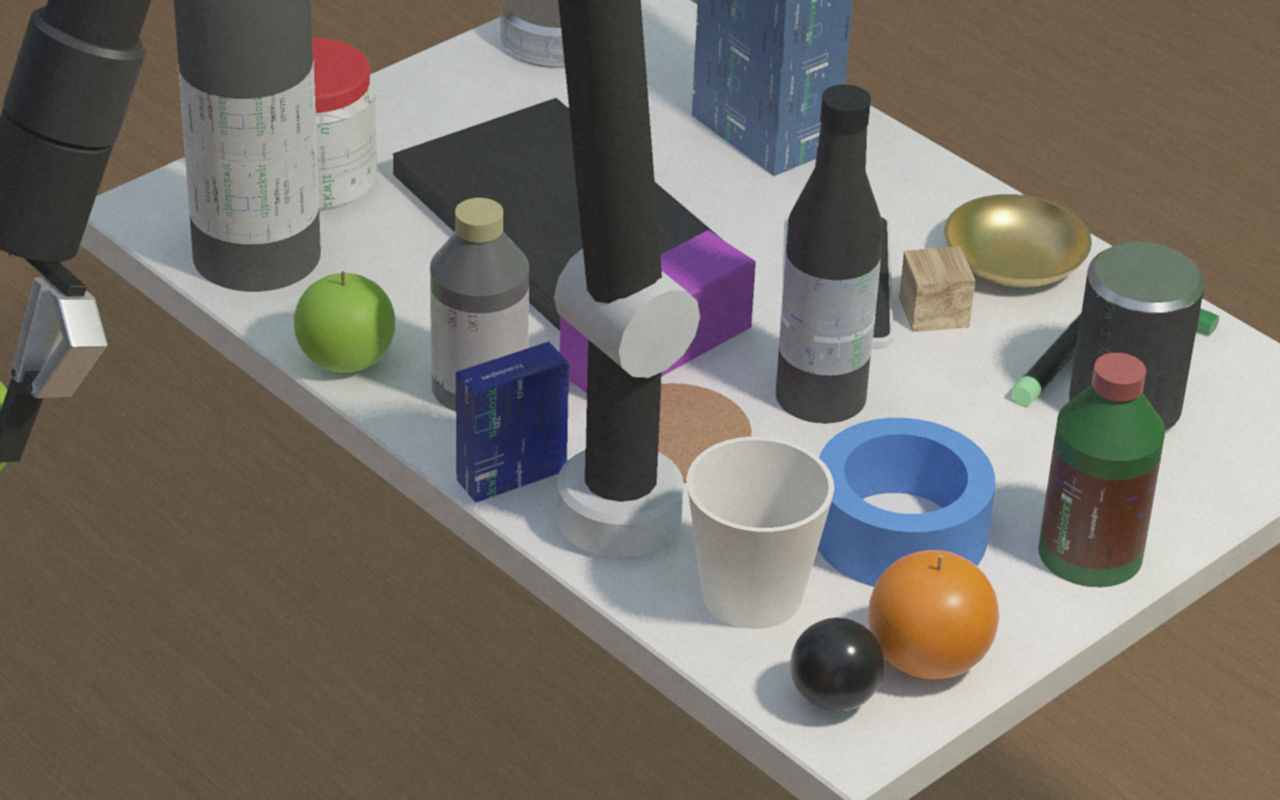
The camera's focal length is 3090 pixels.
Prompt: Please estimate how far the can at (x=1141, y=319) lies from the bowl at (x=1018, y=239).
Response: 0.8 ft

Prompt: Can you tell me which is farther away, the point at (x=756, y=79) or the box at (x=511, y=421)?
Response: the point at (x=756, y=79)

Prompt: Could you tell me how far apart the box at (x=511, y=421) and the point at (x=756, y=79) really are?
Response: 1.3 ft

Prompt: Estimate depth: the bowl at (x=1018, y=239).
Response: 7.1 ft

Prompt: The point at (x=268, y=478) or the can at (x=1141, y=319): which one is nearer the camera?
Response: the can at (x=1141, y=319)

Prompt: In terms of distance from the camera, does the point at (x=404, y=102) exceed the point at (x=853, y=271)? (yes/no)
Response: yes

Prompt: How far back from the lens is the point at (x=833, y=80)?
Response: 7.2 ft

